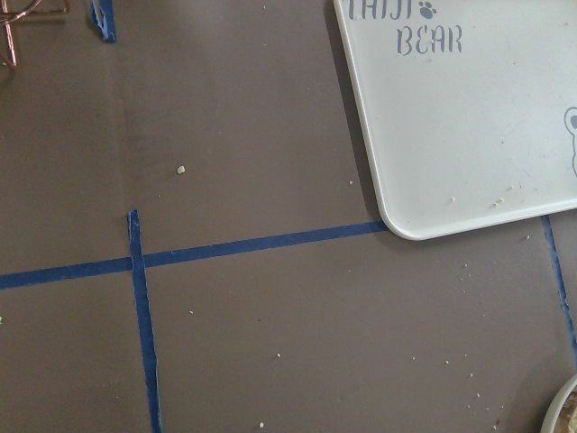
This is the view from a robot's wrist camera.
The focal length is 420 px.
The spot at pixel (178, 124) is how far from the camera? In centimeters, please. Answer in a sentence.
The camera sees the spot at pixel (178, 124) at a depth of 33.5 centimeters.
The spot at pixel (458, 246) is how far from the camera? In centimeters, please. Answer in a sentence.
The camera sees the spot at pixel (458, 246) at a depth of 39.7 centimeters.
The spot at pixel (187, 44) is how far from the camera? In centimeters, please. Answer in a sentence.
The camera sees the spot at pixel (187, 44) at a depth of 34.7 centimeters.
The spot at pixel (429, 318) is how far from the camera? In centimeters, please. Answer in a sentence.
The camera sees the spot at pixel (429, 318) at a depth of 37.7 centimeters.
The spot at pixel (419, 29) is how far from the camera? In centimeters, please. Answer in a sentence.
The camera sees the spot at pixel (419, 29) at a depth of 41.9 centimeters.
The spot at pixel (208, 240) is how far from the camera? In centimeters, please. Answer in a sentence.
The camera sees the spot at pixel (208, 240) at a depth of 32.9 centimeters.
